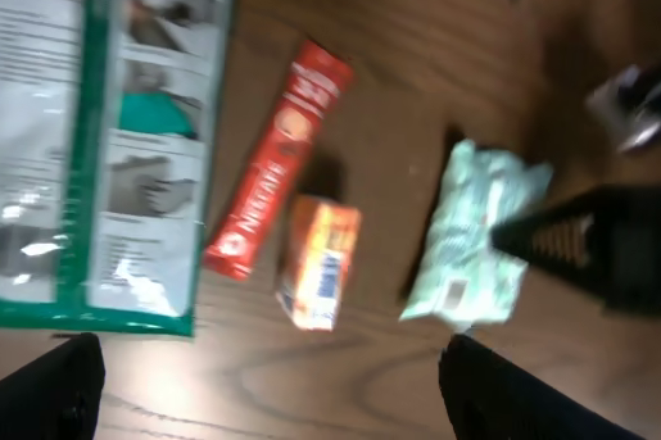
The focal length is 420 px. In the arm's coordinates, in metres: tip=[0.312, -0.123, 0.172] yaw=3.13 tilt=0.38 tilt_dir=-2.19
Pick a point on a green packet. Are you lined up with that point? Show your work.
Green packet: pixel (476, 235)
Where the gripper would land: (206, 223)
Gap right in the picture ≈ 0.191 m
Gap up in the picture ≈ -0.012 m
Picture right, in the arm's axes = (cos(yaw), sin(yaw)) = (cos(3.13), sin(3.13)) = (-1.000, 0.012)
Picture up, in the arm's axes = (-sin(yaw), cos(yaw)) = (-0.012, -1.000)
Move = gap right × picture right + gap up × picture up = 0.191 × (-1.000, 0.012) + (-0.012) × (-0.012, -1.000) = (-0.191, 0.014) m
New position = tip + move = (0.312, -0.123) + (-0.191, 0.014) = (0.121, -0.109) m
Distance to move = √((-0.191)² + 0.014²) = 0.192 m
Lined up (within 0.02 m)? 0.192 ≥ 0.02, so no
